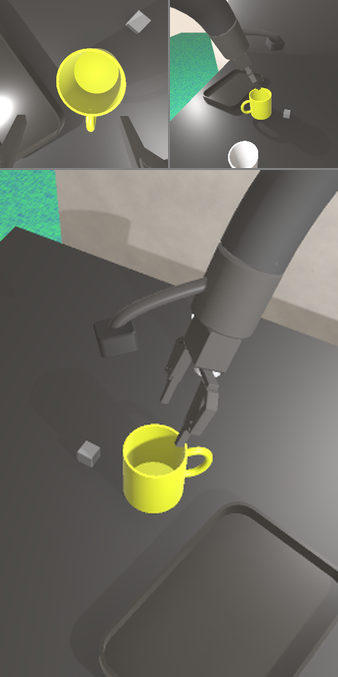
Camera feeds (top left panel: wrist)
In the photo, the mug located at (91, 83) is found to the right of the gripper.
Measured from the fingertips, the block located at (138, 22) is 6.6 inches away.
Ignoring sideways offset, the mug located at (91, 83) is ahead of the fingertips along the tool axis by 5.0 inches.
